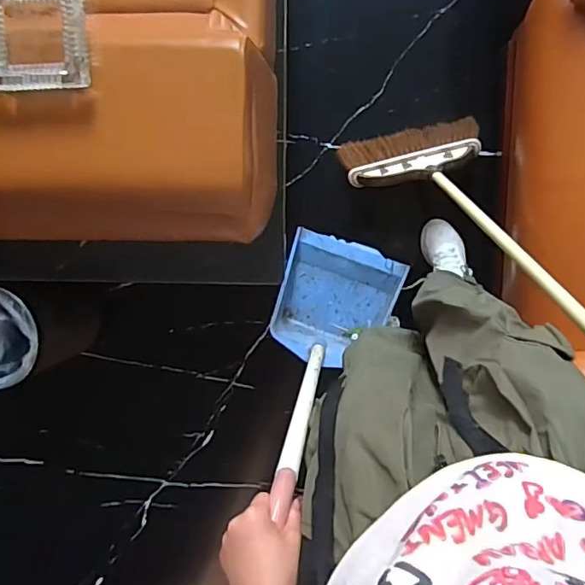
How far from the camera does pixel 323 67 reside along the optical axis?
1.212 m

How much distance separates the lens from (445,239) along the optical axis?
3.938ft

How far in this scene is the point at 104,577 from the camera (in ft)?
4.735

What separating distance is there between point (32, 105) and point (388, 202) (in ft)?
3.954

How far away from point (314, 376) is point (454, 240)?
513 mm

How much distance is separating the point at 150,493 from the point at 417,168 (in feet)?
3.444

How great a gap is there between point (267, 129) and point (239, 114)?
18.4 centimetres

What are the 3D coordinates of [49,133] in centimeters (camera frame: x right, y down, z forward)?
(-41.3, -27.6, 91.4)

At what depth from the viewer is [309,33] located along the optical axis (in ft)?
3.964

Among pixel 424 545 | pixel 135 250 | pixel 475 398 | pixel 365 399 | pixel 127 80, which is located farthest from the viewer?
pixel 135 250

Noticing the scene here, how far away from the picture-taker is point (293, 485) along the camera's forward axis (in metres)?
0.573

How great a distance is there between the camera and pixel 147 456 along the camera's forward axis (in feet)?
4.713

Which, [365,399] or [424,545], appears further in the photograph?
[365,399]

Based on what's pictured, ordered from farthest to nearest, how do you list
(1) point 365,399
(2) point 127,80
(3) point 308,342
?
(3) point 308,342, (2) point 127,80, (1) point 365,399

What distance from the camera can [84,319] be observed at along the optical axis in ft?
4.497

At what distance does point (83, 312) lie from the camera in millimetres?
1366

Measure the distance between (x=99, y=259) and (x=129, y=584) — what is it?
0.829 m

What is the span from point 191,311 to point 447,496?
106.4 cm

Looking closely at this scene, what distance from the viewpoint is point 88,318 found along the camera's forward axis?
1.373 metres

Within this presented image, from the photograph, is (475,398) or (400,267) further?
(400,267)

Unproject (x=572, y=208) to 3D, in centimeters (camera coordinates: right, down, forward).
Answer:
(51.0, -15.4, 89.8)

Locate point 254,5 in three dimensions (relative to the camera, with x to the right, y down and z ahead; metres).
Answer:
(-0.071, -0.558, 0.975)
